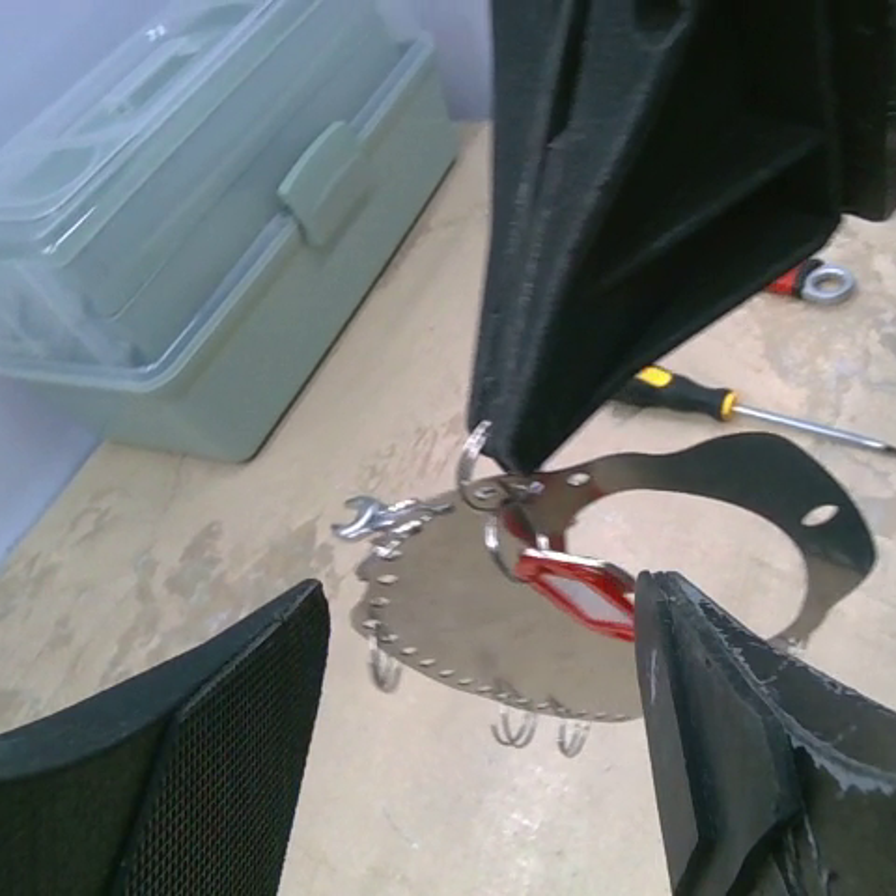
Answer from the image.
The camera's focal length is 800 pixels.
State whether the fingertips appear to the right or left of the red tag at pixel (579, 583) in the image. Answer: left
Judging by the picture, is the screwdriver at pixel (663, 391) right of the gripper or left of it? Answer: right
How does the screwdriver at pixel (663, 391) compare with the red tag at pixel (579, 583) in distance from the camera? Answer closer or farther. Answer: farther
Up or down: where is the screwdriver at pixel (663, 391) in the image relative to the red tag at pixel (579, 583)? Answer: up
